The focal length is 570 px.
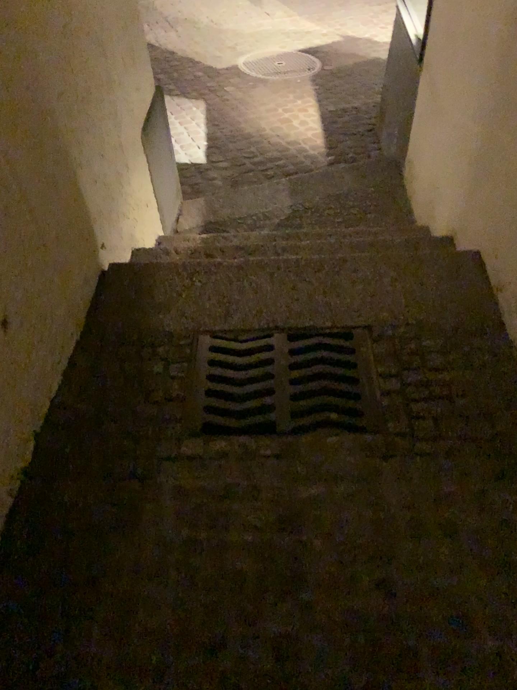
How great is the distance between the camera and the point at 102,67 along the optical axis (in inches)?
76.1

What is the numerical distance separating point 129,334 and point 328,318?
24.3 inches

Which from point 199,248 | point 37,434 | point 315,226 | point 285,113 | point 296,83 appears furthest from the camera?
point 296,83

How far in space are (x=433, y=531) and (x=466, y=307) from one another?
759 mm

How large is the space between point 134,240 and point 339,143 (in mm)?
2079

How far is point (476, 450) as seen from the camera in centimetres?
140

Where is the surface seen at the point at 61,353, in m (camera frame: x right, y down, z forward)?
(-0.55, 0.04, 1.60)

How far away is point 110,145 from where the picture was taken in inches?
79.2

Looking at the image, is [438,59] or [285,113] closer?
[438,59]

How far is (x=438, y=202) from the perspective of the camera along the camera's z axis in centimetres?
248

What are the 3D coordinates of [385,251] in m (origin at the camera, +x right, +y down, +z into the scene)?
(0.45, -0.31, 2.01)

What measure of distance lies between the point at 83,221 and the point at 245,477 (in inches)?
36.9

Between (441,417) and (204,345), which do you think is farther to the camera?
(204,345)

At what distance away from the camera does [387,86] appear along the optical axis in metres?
3.46

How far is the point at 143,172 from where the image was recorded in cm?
242

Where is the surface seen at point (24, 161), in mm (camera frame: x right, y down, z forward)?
(-562, -424, 1372)

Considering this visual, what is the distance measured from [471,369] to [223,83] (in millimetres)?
3893

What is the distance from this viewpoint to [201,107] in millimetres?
4332

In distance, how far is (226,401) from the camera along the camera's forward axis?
1.57m

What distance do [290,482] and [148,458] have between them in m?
0.36

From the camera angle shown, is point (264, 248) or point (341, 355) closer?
point (341, 355)

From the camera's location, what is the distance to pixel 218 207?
3123mm

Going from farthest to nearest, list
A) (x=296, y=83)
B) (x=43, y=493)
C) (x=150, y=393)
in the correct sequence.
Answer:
(x=296, y=83), (x=150, y=393), (x=43, y=493)
